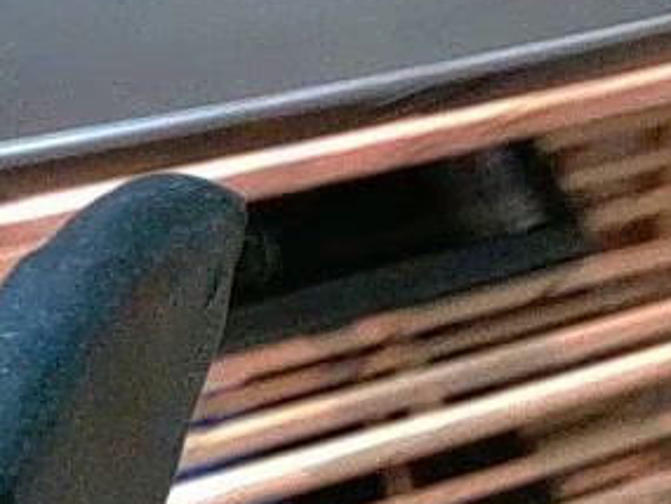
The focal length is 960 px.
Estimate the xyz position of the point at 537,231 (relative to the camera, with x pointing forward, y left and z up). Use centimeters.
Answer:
(51.6, -11.1, 1.1)

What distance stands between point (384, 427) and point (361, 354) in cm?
5.5

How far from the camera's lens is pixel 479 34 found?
0.325m

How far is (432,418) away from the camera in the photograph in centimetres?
47.1

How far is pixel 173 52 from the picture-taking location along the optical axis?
0.311 meters

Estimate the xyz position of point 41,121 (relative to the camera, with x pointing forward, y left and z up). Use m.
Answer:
(0.321, 0.094, 0.043)

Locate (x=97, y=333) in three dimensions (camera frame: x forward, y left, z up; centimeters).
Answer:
(7.2, 1.7, -0.6)

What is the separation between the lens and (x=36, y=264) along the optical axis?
0.256ft

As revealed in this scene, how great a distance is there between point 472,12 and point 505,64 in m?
0.027

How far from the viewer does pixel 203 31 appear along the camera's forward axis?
30.7 cm

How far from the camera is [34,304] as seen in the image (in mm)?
73

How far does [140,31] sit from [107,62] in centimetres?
1.5

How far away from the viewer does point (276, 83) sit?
1.060 feet

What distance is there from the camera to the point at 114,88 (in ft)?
1.037

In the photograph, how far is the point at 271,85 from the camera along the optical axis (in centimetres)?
32.3
